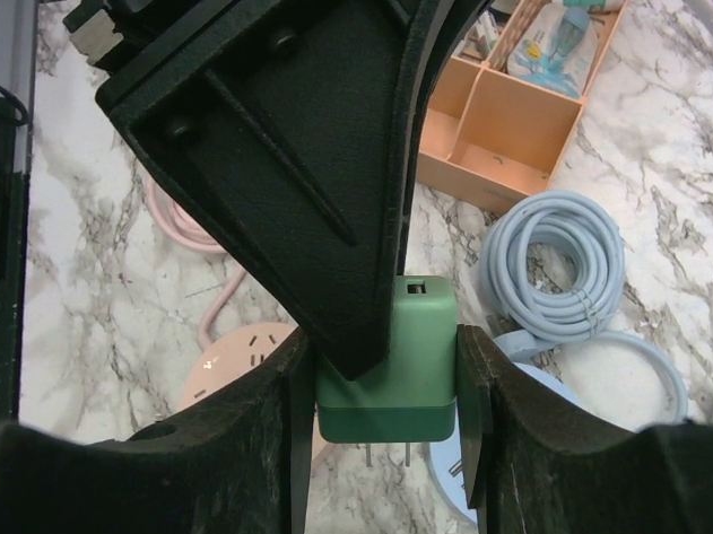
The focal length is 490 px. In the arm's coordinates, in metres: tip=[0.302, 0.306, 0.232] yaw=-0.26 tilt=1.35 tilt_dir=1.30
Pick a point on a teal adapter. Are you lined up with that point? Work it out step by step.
Teal adapter: at (391, 406)
Spot straight below the gripper: (391, 334)
Error right in the image ~ 0.000 m
Error up in the image ~ -0.021 m
Image right, in the arm's axes = (cos(yaw), sin(yaw)) = (cos(-0.26), sin(-0.26)) = (0.966, -0.257)
Image up, in the arm's axes = (-sin(yaw), cos(yaw)) = (0.257, 0.966)
Move = error right * image right + error up * image up = 0.000 * (0.966, -0.257) + (-0.021) * (0.257, 0.966) = (-0.005, -0.020) m
New position = tip + move = (0.302, 0.306) + (-0.005, -0.020) = (0.297, 0.286) m
Length of the move = sqrt((-0.005)**2 + (-0.020)**2) = 0.021 m
Lined up (within 0.02 m)? 0.021 >= 0.02, so no
